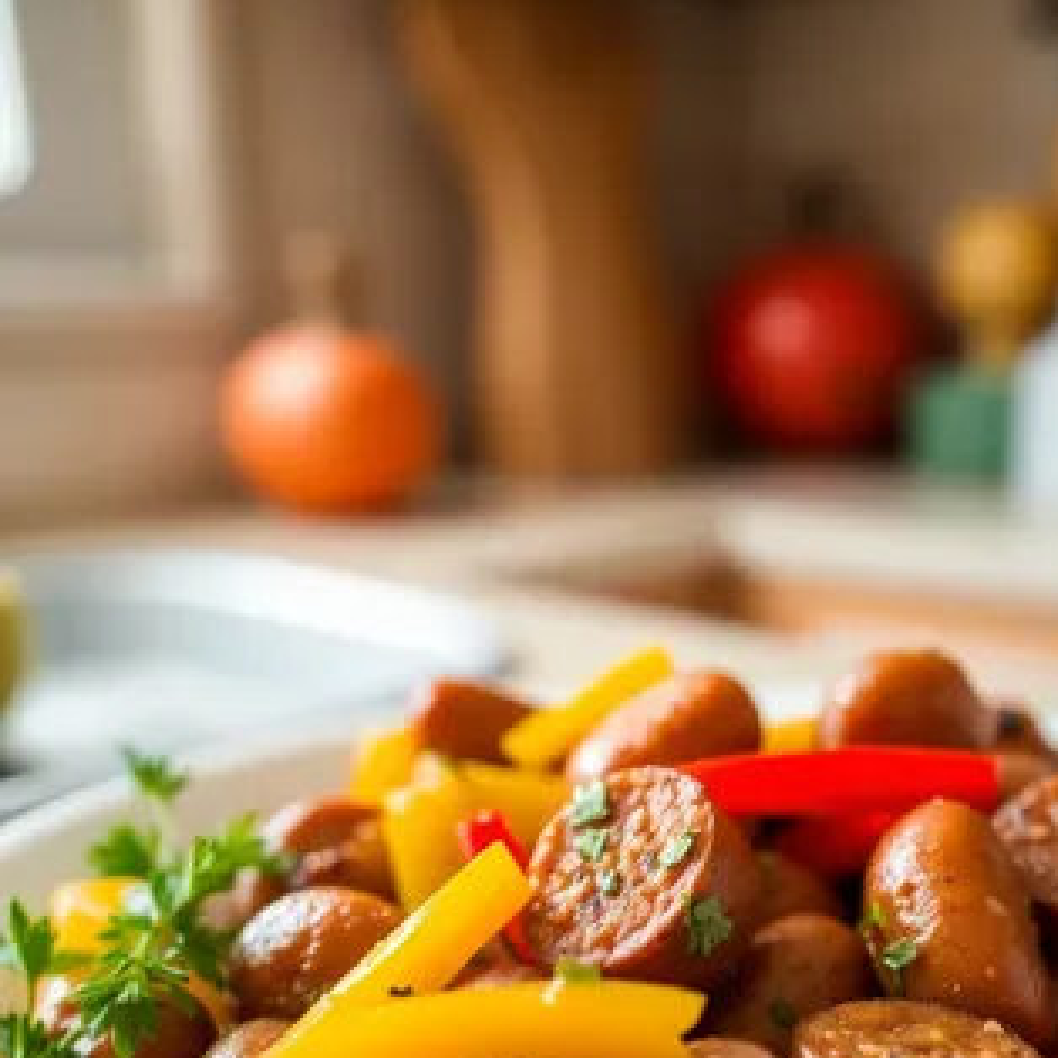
* **the red tomato decoration at (817, 348) aperture needed:** 8.7 centimeters
* **breadth of the orange pumpkin decoration at (328, 406):** 9.0 centimeters
* **the red bell pepper strip at (847, 780) longest visible dimension:** 4.5 centimeters
* **the sliced bell pepper at (473, 1046) distance from viewpoint:** 35.8 centimeters
* **the orange pumpkin decoration at (328, 406) depth from viewpoint:** 94.6 centimeters
